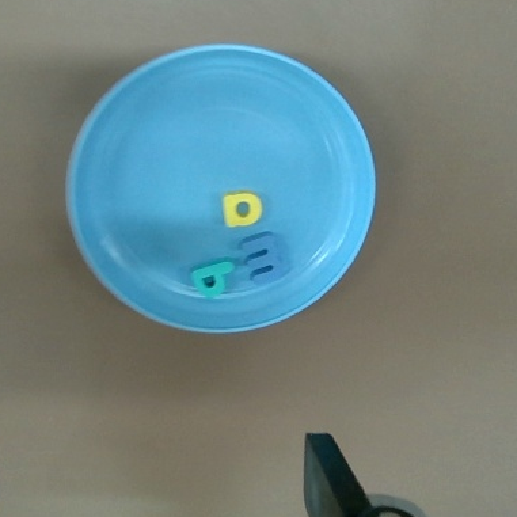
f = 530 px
How far are the fingers' ends from the blue plate located at <154, 133>?

About 21.5 centimeters

